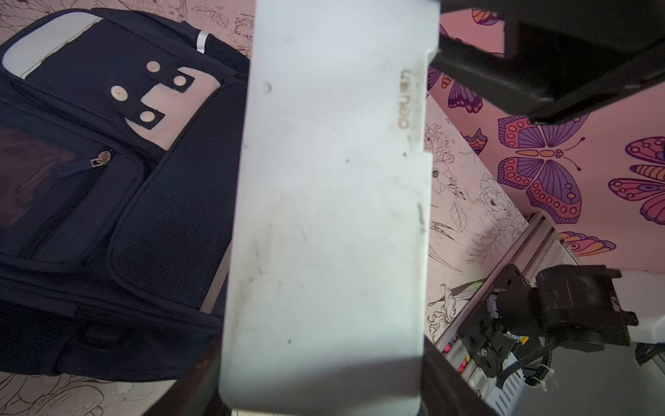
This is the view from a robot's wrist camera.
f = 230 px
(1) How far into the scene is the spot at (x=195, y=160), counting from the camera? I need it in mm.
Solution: 249
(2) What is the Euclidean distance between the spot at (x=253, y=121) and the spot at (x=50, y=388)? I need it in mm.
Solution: 301
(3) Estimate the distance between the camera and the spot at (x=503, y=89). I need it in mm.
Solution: 101
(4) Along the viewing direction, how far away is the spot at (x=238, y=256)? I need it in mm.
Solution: 71
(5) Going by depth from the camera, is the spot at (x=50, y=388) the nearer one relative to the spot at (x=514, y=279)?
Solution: yes
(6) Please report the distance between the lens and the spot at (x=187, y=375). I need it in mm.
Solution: 65
